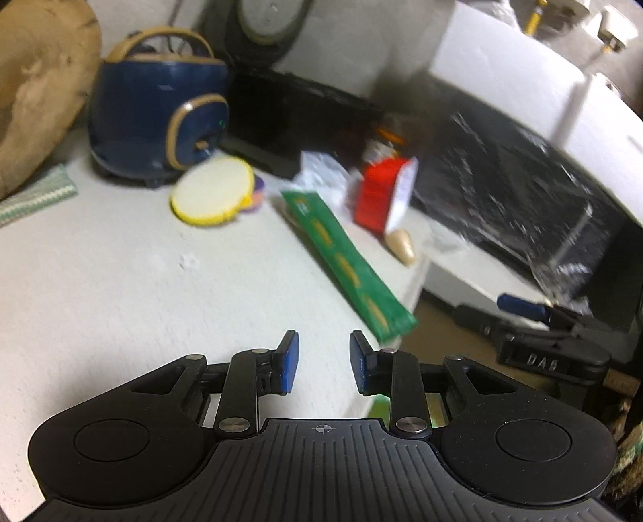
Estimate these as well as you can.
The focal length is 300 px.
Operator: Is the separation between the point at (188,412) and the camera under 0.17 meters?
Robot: Yes
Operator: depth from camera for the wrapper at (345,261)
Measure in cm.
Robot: Around 34.4 centimeters.
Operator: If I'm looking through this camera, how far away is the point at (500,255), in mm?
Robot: Roughly 584 millimeters from the viewpoint.
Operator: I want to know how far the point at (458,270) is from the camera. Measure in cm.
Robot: 47.5 centimeters from the camera.
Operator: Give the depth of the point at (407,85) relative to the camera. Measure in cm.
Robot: 62.0 centimeters.
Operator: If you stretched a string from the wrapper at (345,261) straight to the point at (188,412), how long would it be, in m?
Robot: I get 0.285 meters.
